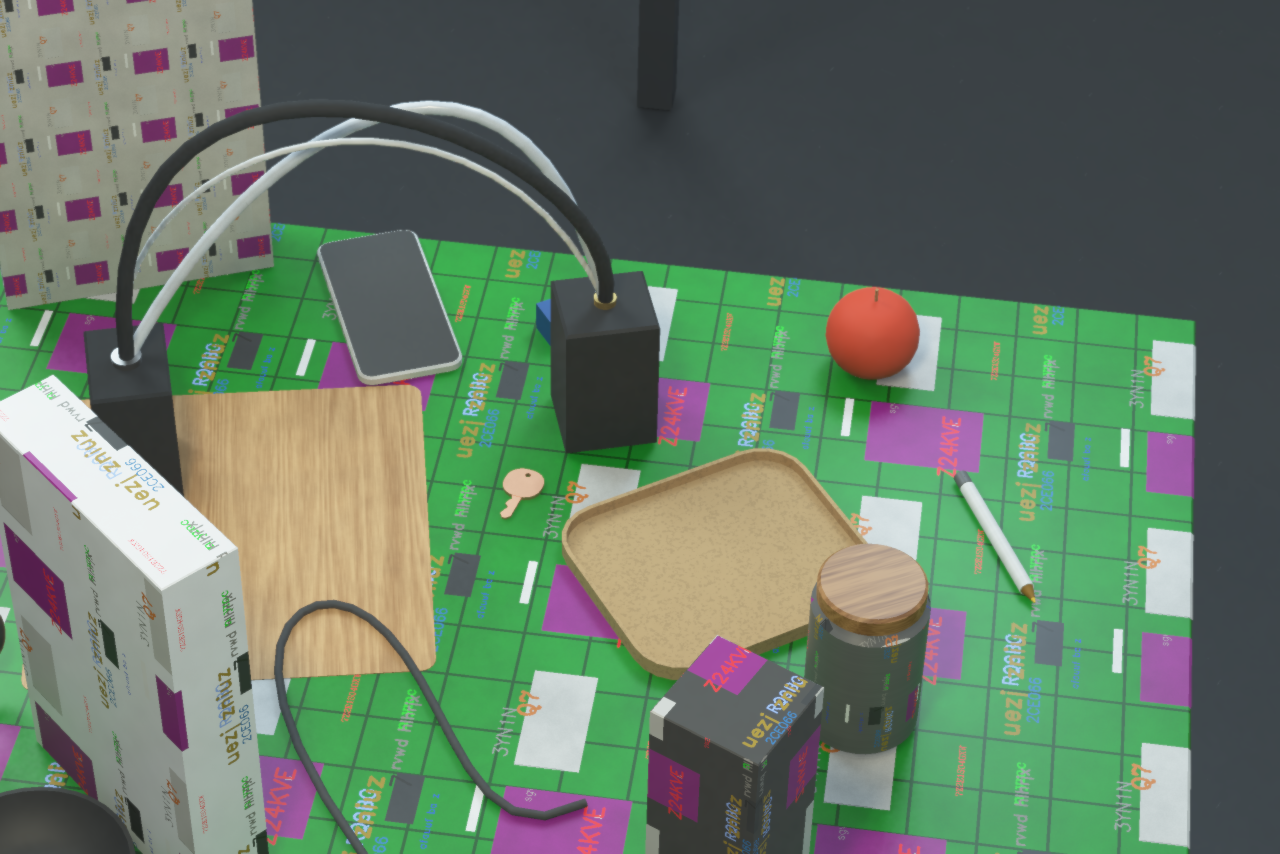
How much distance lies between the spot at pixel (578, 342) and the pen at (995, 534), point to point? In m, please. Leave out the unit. 0.31
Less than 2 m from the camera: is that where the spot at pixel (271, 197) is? No
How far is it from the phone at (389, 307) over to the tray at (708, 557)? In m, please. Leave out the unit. 0.34
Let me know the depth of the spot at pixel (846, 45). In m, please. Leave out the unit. 3.75
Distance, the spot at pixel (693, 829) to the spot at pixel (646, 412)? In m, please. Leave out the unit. 0.46
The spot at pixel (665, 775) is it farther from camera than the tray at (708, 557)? No
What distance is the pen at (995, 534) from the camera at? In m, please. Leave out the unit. 2.06
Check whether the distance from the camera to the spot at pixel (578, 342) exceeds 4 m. No
